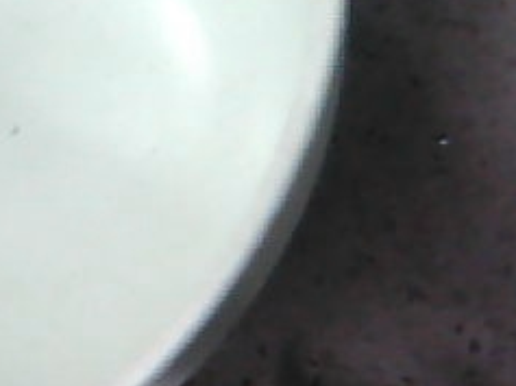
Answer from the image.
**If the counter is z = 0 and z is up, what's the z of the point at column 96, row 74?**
approx. 0.0 cm

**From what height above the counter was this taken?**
approx. 15.0 cm

